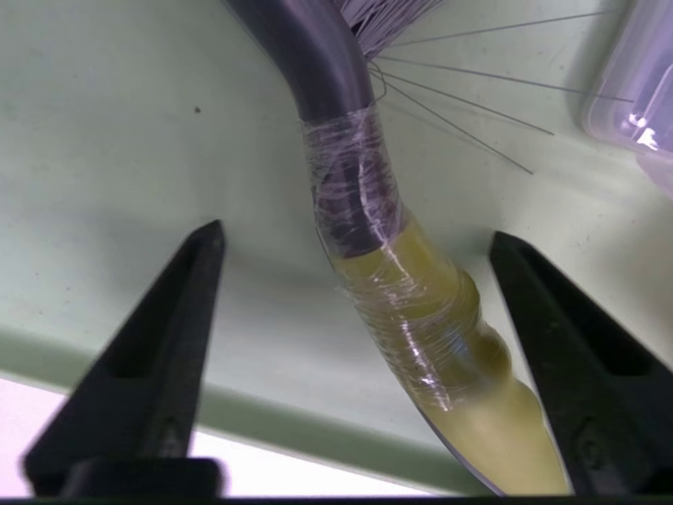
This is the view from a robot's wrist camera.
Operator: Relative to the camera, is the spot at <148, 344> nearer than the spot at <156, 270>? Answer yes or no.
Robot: yes
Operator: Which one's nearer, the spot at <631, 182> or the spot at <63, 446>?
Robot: the spot at <63, 446>
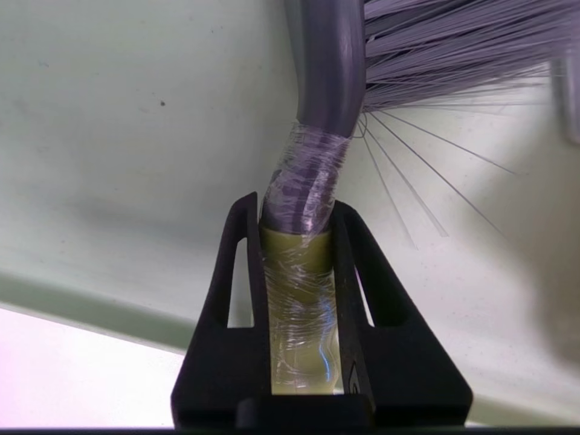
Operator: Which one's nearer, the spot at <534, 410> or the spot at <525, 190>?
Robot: the spot at <525, 190>
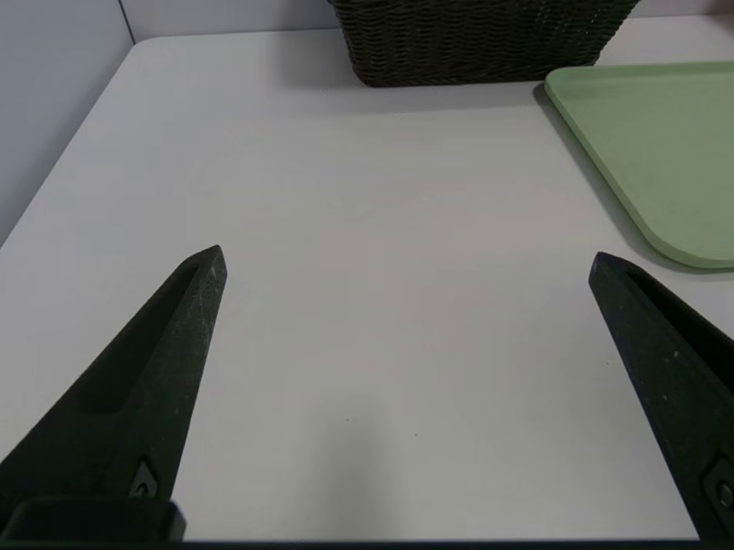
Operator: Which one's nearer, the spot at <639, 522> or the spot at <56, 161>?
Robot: the spot at <639, 522>
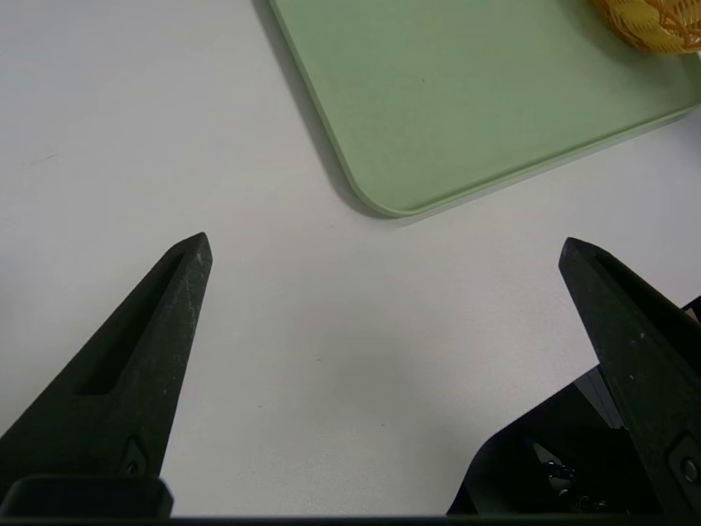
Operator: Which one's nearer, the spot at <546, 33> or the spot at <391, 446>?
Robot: the spot at <391, 446>
